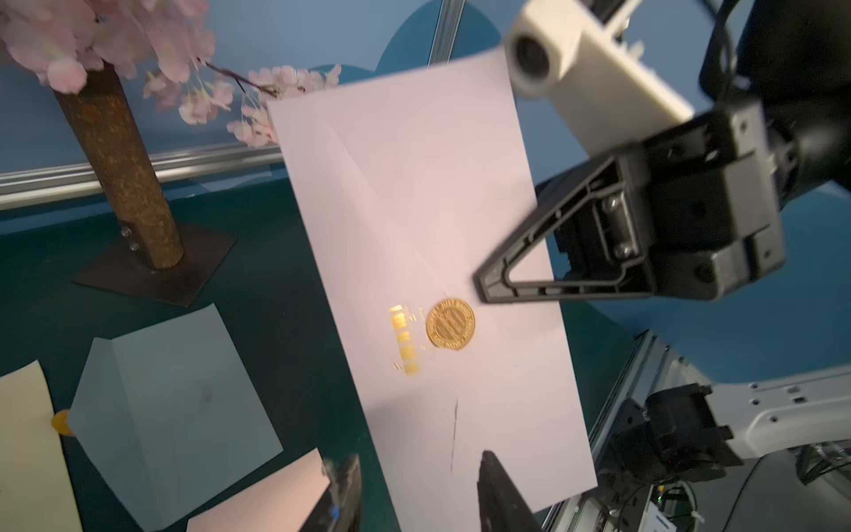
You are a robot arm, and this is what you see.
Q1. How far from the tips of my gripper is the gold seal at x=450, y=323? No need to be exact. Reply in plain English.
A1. The separation between the fingertips and the gold seal at x=450, y=323 measures 2 in.

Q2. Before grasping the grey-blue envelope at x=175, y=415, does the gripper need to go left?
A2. Yes.

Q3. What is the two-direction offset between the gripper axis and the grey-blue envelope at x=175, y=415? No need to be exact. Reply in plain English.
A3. Aligning the claw with the grey-blue envelope at x=175, y=415 in the tool frame takes 10 in left and 7 in down.

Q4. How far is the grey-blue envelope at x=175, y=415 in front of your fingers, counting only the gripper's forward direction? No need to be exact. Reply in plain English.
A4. Along the gripper's pointing direction, the grey-blue envelope at x=175, y=415 lies ahead of the fingertips by 7 in.

